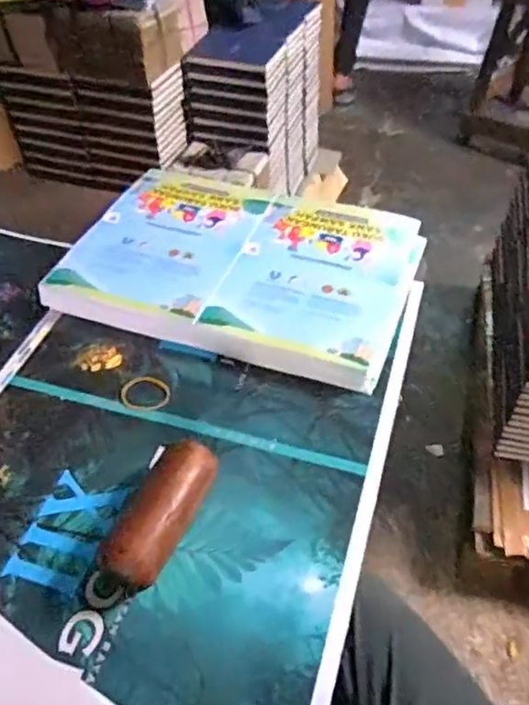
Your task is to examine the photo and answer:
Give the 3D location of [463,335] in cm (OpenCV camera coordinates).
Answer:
(56.9, -5.0, 175.1)

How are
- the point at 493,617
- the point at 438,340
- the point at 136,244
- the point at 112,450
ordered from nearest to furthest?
the point at 112,450 → the point at 136,244 → the point at 493,617 → the point at 438,340

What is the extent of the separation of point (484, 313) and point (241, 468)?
128.4cm

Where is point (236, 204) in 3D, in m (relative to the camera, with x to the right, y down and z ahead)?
(-0.029, -0.155, 0.652)

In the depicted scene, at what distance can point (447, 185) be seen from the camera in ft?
7.65

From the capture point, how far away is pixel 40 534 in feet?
1.43

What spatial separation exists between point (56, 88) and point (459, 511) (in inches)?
56.96

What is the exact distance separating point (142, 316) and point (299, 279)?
0.480 feet

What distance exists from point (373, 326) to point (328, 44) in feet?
7.96

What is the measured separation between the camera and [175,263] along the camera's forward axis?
23.20 inches

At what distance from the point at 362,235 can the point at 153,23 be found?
3.335 ft

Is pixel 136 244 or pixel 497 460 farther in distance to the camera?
pixel 497 460

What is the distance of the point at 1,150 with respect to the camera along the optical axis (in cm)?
167.9

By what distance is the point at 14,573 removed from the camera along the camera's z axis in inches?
16.42

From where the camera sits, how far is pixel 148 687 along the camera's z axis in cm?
37.3

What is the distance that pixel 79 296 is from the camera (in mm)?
572

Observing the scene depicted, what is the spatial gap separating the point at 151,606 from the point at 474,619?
38.26 inches

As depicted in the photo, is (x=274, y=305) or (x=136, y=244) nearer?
(x=274, y=305)

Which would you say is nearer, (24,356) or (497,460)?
(24,356)

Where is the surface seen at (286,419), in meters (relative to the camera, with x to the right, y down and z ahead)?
(0.018, 0.055, 0.502)

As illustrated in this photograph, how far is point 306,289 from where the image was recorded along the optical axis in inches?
22.15

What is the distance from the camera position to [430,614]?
1.20m

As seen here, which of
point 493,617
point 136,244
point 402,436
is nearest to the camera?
point 136,244
